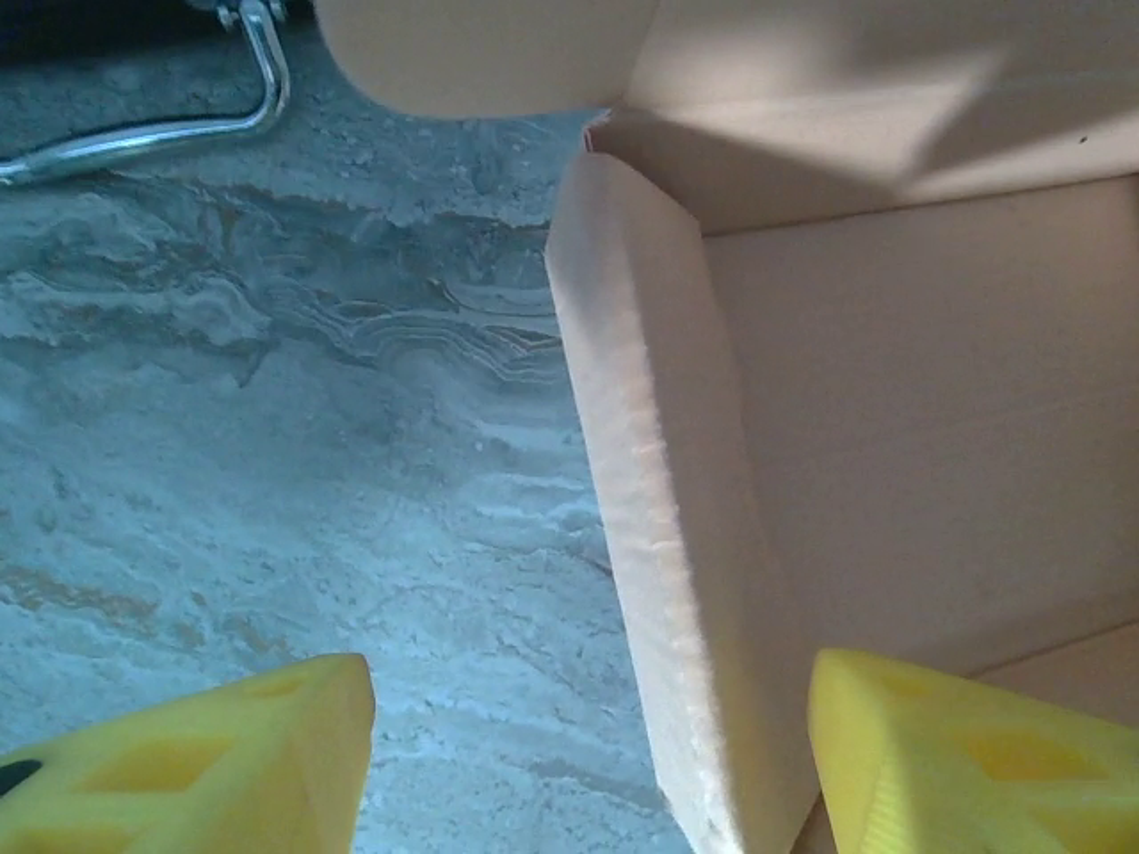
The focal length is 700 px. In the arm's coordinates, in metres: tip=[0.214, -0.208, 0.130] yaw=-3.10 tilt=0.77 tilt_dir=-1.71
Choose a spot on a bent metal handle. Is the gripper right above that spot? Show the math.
Bent metal handle: pixel (89, 152)
Where the gripper would land: (519, 668)
Offset right in the image ≈ -0.138 m
Offset up in the image ≈ 0.150 m
Image right, in the arm's axes = (cos(yaw), sin(yaw)) = (cos(-3.10), sin(-3.10)) = (-0.999, -0.042)
Image up, in the arm's axes = (-sin(yaw), cos(yaw)) = (0.042, -0.999)
Move = offset right × image right + offset up × image up = -0.138 × (-0.999, -0.042) + 0.150 × (0.042, -0.999) = (0.144, -0.144) m
Target = tip + move = (0.214, -0.208) + (0.144, -0.144) = (0.358, -0.352) m
Length of the move = √(0.144² + (-0.144)²) = 0.204 m
Lined up (within 0.02 m)? 0.204 ≥ 0.02, so no
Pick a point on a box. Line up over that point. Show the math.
Box: pixel (844, 253)
Where the gripper would land: (519, 668)
Offset right in the image ≈ 0.060 m
Offset up in the image ≈ 0.087 m
Image right, in the arm's axes = (cos(yaw), sin(yaw)) = (cos(-3.10), sin(-3.10)) = (-0.999, -0.042)
Image up, in the arm's axes = (-sin(yaw), cos(yaw)) = (0.042, -0.999)
Move = offset right × image right + offset up × image up = 0.060 × (-0.999, -0.042) + 0.087 × (0.042, -0.999) = (-0.056, -0.089) m
Target = tip + move = (0.214, -0.208) + (-0.056, -0.089) = (0.158, -0.297) m
Length of the move = √((-0.056)² + (-0.089)²) = 0.105 m
Lined up before moving (within 0.02 m)? 0.105 ≥ 0.02, so no
